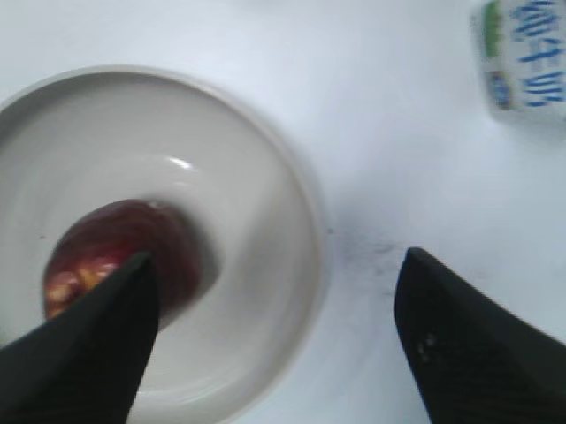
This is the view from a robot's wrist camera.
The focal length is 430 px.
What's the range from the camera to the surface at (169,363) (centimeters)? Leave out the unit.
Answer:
26.8
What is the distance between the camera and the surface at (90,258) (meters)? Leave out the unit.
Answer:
0.206
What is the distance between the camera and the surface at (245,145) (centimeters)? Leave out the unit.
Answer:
24.7
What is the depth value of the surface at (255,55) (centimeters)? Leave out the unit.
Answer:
24.2
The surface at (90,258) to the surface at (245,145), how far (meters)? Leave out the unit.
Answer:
0.099
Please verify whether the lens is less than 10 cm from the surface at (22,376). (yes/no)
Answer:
Yes.
